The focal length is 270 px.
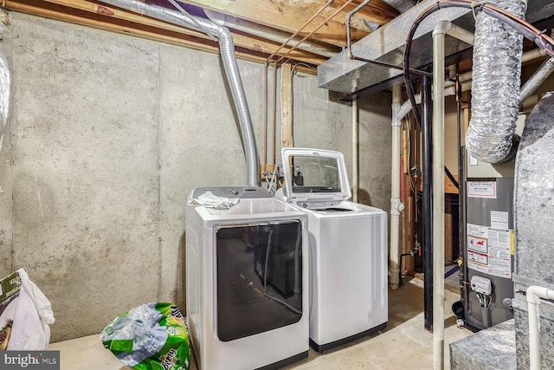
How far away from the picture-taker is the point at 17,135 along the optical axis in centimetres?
189

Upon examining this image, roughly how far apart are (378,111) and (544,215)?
107 inches

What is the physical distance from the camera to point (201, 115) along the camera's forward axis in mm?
2445

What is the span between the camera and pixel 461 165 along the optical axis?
2.09 meters

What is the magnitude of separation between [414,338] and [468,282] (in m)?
0.59

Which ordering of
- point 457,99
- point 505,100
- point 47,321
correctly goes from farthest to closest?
point 457,99 → point 47,321 → point 505,100

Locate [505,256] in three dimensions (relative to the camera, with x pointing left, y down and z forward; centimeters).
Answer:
(-152, 47, 178)

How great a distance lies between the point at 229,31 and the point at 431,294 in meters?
2.74

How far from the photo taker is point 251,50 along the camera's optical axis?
8.58ft

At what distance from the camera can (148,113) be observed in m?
2.26

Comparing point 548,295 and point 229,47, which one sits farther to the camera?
point 229,47

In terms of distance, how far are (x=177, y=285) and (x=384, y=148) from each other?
285 cm

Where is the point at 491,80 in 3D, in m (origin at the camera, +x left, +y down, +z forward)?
(-0.96, -0.47, 1.19)

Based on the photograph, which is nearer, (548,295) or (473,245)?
(548,295)

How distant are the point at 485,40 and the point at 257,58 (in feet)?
6.32

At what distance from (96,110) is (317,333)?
2.35 m

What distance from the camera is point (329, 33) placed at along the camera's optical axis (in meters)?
2.30

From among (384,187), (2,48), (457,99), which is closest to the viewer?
(2,48)

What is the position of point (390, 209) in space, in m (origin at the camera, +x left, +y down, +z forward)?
(-1.38, 0.29, 3.24)

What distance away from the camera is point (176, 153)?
2.35m

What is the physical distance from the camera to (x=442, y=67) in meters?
1.30

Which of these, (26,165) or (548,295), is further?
(26,165)

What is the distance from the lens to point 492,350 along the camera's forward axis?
112cm
